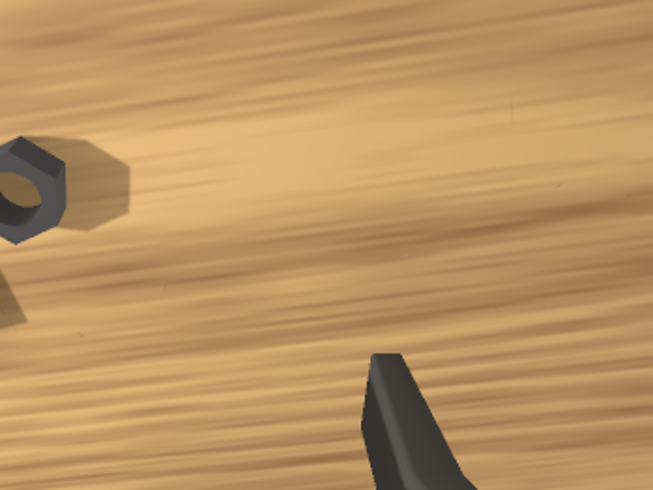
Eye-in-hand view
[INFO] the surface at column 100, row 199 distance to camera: 205 millimeters
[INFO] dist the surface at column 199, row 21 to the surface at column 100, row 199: 62 millimeters
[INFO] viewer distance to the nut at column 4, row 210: 195 millimeters
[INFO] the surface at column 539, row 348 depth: 252 millimeters
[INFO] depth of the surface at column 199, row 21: 185 millimeters
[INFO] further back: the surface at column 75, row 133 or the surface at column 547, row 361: the surface at column 547, row 361
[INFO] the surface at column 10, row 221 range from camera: 192 millimeters
